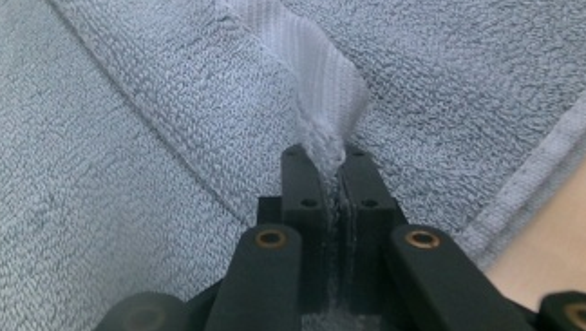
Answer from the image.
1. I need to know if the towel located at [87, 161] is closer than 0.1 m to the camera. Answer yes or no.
no
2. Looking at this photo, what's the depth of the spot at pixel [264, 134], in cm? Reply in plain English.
The z-distance from the camera to the spot at pixel [264, 134] is 12 cm.
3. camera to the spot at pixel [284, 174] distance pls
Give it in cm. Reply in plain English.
The distance from the camera to the spot at pixel [284, 174] is 9 cm.
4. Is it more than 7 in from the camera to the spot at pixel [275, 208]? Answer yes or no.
no
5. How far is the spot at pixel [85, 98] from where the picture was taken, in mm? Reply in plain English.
The spot at pixel [85, 98] sits 156 mm from the camera.
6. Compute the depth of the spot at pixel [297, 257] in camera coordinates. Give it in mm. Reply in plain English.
Seen from the camera, the spot at pixel [297, 257] lies at a depth of 65 mm.
